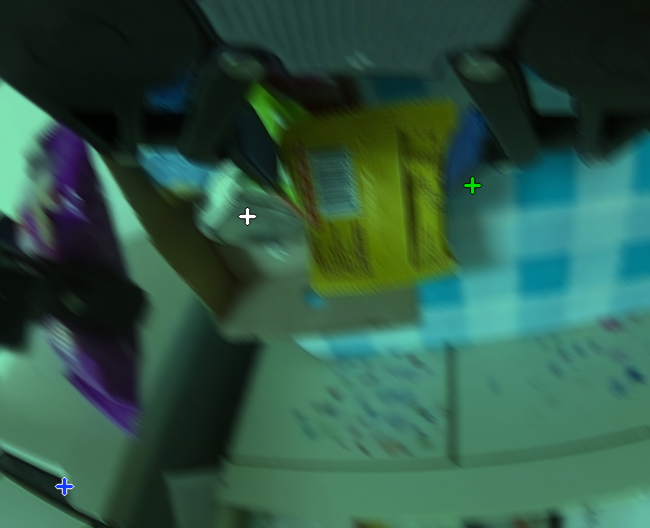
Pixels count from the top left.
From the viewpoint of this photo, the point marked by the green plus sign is 0.298 m away.
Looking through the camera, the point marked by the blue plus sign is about 0.358 m away.
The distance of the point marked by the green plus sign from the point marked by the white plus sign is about 0.175 m.
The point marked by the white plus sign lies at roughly 0.290 m from the camera.
